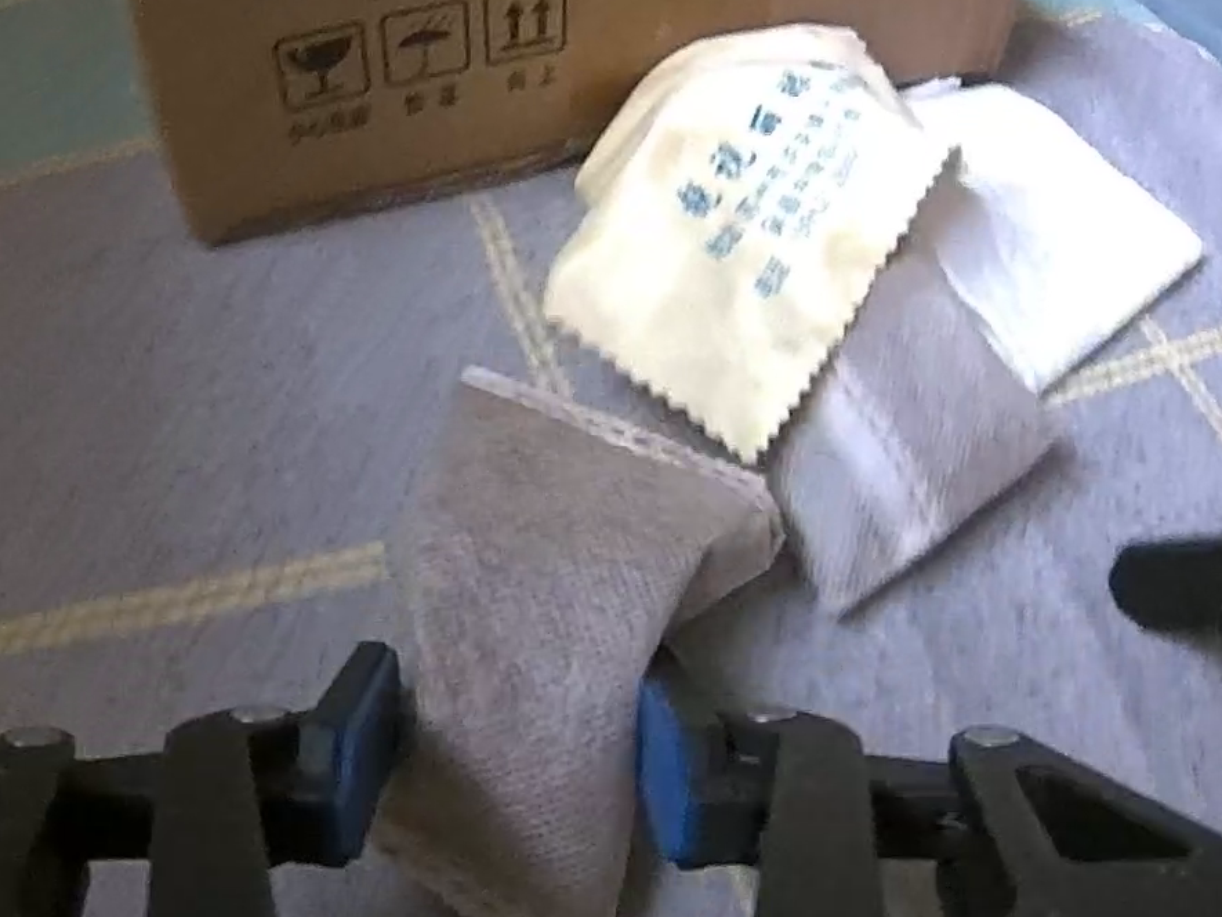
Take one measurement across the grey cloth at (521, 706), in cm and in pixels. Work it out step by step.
Actual size ≈ 7.5 cm
Edge pixels: (443, 899), (635, 427)
Apparent size = sqrt((635 - 443)^2 + (899 - 427)^2) = 510 px
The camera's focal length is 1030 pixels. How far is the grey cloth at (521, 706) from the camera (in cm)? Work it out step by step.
Distance = focal length * actual size / apparent size = 1030 * 7.5 / 510 = 15.1 cm
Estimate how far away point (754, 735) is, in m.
0.11
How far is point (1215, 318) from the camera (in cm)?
23.2
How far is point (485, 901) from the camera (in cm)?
13.0
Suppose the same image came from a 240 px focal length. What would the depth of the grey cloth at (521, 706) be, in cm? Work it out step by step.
Distance = focal length * actual size / apparent size = 240 * 7.5 / 510 = 3.5 cm
